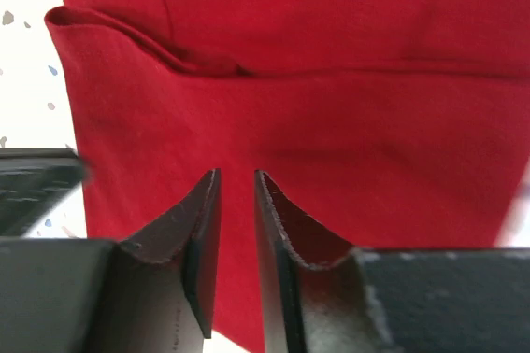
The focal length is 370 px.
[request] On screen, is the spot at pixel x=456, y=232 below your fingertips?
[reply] Yes.
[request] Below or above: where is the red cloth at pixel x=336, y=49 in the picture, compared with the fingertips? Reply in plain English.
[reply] In the picture, the red cloth at pixel x=336, y=49 is above the fingertips.
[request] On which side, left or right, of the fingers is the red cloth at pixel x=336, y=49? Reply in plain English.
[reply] In this image, the red cloth sits on the gripper's right.
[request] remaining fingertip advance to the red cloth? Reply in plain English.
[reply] The forward distance from the fingertips along the gripper's axis to the red cloth is 4.9 cm.
